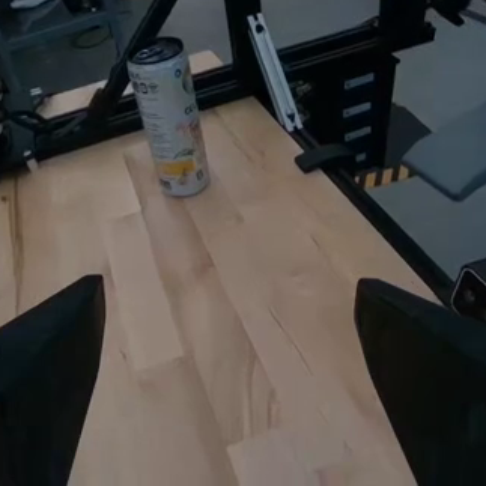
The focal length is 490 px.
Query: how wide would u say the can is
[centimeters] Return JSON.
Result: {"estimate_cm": 5.5}
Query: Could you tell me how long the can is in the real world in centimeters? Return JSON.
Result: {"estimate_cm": 15.8}
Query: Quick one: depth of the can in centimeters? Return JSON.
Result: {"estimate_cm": 43.5}
